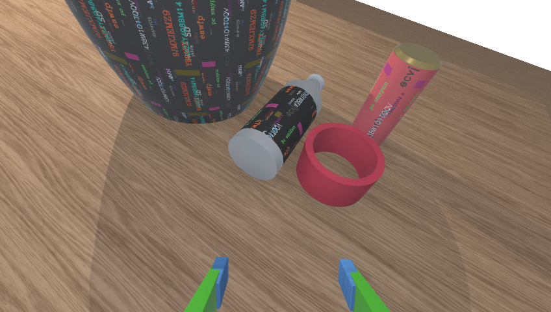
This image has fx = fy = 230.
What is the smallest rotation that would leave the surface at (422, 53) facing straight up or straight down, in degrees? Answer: 0
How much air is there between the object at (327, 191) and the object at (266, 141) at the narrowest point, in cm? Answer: 0.8
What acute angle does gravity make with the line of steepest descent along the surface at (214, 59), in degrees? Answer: 8
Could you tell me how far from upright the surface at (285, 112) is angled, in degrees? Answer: 78
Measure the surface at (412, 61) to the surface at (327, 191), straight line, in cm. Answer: 16.4
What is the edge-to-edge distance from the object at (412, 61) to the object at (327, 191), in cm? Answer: 3.0
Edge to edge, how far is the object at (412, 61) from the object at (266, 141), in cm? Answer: 5.4
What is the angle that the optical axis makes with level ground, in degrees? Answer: 51
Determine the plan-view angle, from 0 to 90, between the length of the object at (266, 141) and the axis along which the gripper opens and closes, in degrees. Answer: 62
